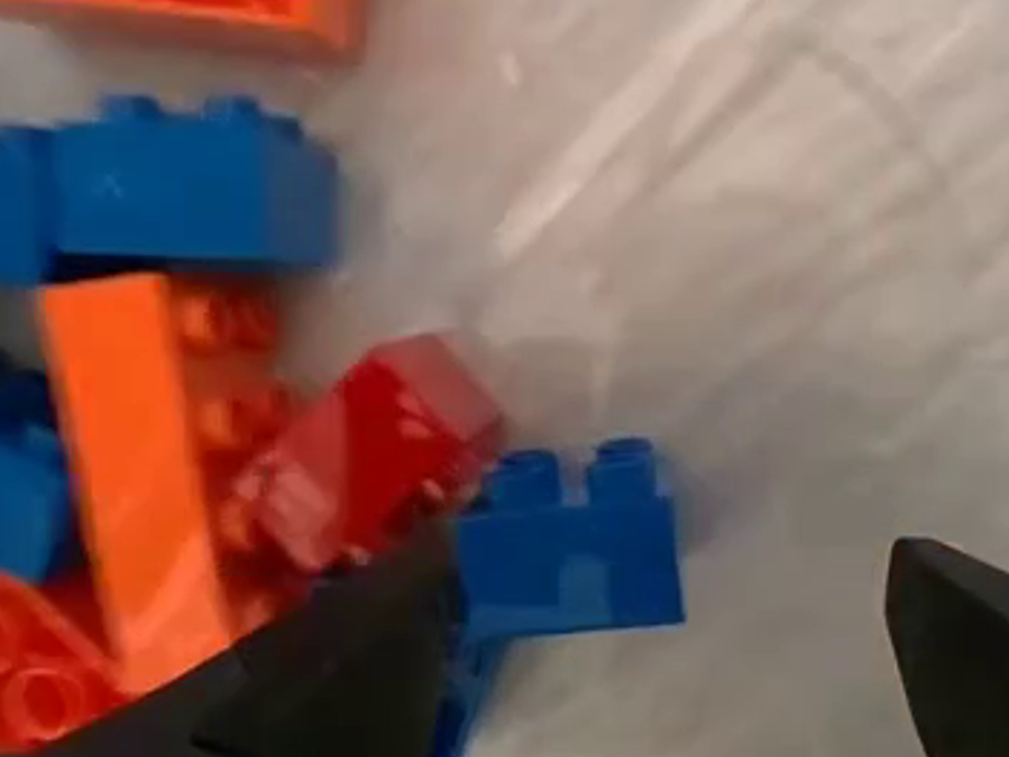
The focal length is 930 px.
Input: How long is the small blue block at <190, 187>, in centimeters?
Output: 4.3cm
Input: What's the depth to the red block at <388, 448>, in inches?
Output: 5.4in
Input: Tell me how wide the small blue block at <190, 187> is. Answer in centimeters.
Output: 2.0cm
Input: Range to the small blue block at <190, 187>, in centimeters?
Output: 13.3cm
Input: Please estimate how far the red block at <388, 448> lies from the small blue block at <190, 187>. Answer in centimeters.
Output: 4.7cm
